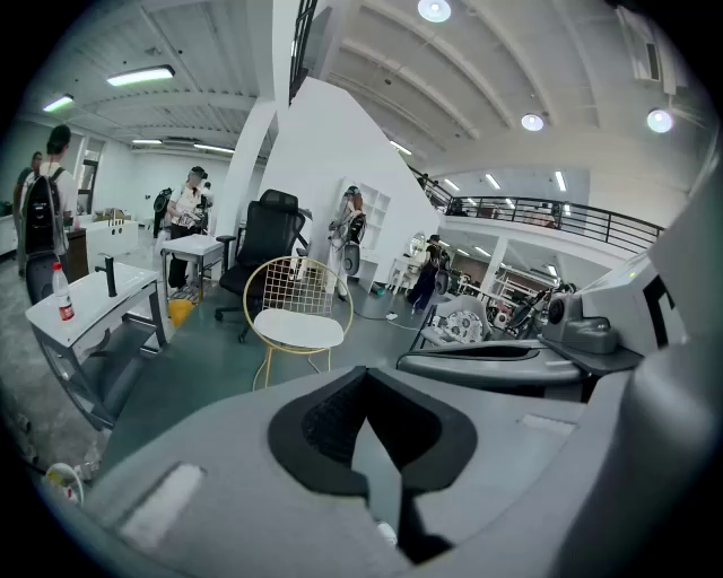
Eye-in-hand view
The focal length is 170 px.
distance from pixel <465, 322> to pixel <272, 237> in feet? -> Around 5.9 ft.
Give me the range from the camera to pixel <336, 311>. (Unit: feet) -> 6.9 ft or so.
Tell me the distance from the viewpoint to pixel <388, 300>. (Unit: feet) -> Roughly 10.0 ft.
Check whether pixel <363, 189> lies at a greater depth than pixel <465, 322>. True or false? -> true
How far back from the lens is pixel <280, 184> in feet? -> It's about 8.1 ft away.
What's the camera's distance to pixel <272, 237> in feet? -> 4.5 ft from the camera.
